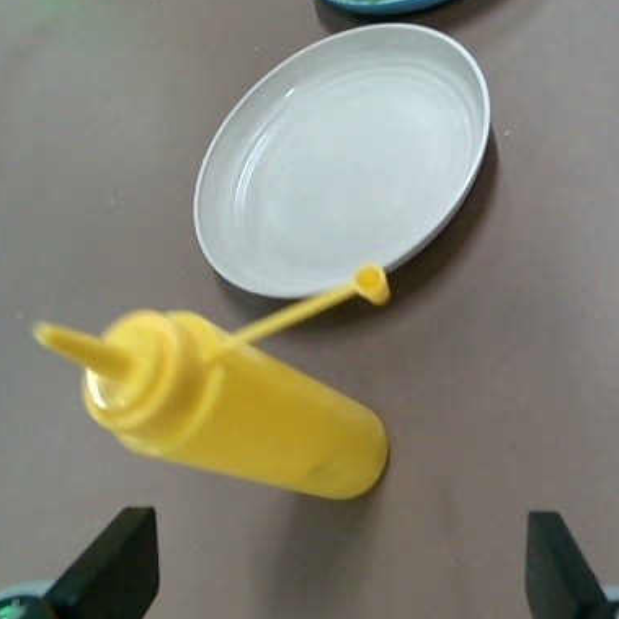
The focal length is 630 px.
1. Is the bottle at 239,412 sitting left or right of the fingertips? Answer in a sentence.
To line up with the bottle at 239,412, the gripper must shift left.
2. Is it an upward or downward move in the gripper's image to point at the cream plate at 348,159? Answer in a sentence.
In the wrist camera image, pointing straight at the cream plate at 348,159 requires the gripper to move up.
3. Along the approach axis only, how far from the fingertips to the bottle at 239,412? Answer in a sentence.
The remaining forward travel before the fingers are even with the bottle at 239,412 is 47mm.
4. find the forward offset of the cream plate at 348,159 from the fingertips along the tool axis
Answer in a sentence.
For the fingertips to be even with the cream plate at 348,159, the arm must advance 253mm.
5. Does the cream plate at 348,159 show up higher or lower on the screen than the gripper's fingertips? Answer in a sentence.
The cream plate at 348,159 is higher in the picture.
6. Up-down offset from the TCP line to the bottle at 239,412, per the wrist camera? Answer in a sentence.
Looking through the wrist camera, the vertical separation between the gripper's forward line and the bottle at 239,412 is 16mm up.
